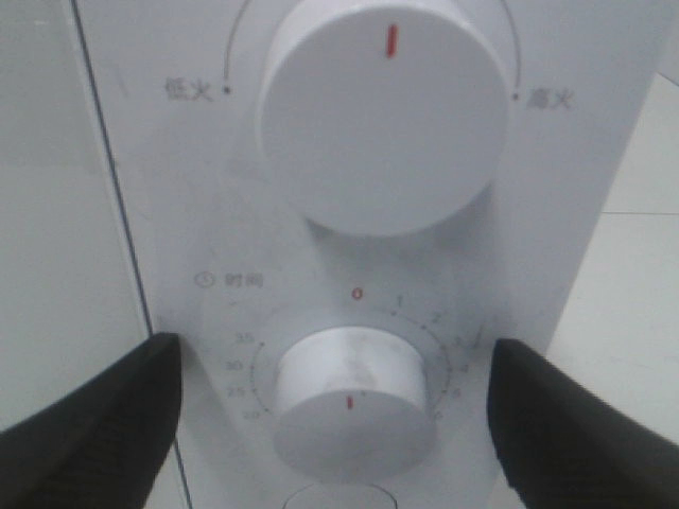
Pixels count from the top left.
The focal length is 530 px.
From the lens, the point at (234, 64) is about 86 millimetres away.
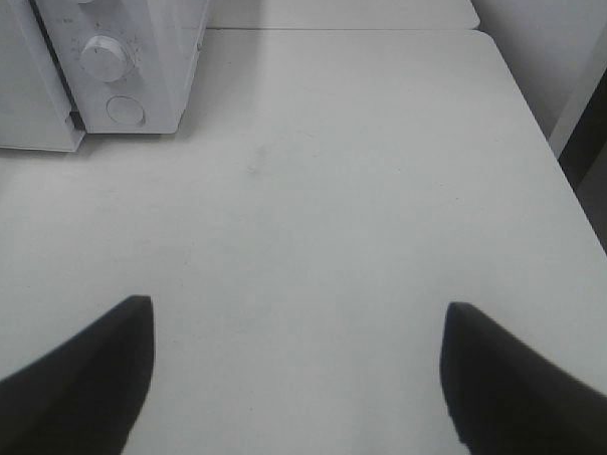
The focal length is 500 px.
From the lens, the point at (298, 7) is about 716 millimetres away.
